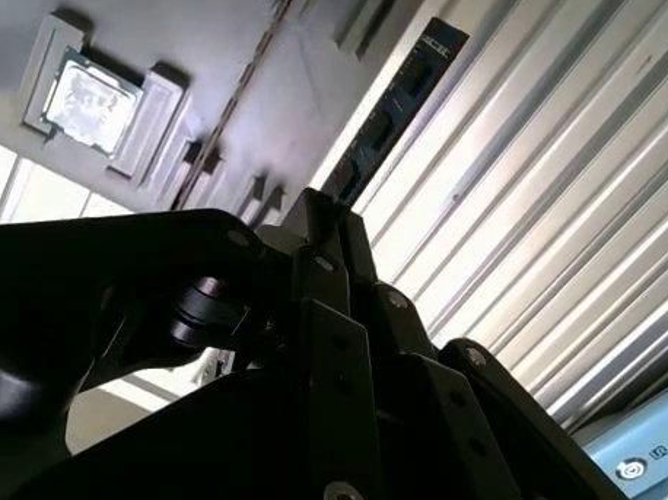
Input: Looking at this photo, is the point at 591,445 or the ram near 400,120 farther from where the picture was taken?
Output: The point at 591,445.
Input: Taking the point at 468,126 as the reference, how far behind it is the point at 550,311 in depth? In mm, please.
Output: Approx. 52 millimetres.
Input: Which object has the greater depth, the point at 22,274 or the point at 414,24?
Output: The point at 414,24.
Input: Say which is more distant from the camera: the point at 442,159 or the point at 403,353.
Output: The point at 442,159.
